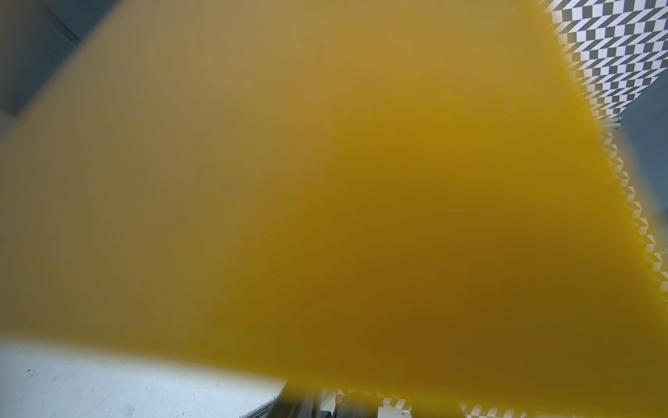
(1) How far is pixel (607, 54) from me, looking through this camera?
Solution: Roughly 0.520 meters from the viewpoint.
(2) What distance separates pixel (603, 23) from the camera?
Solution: About 0.467 meters from the camera.
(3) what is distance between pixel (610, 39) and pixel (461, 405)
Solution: Straight line: 0.786 meters.
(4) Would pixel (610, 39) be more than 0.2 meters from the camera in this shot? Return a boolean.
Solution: True
